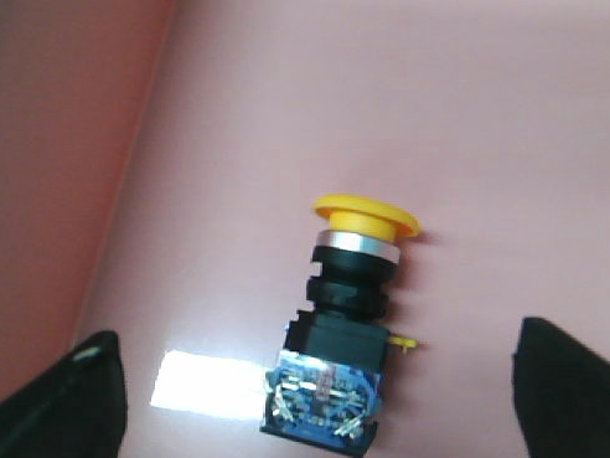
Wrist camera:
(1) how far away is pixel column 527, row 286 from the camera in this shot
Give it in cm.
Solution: 21.6
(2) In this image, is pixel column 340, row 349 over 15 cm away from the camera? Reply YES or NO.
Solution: YES
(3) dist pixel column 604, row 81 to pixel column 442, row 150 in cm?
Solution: 6.9
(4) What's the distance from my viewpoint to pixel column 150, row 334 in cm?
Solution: 22.6
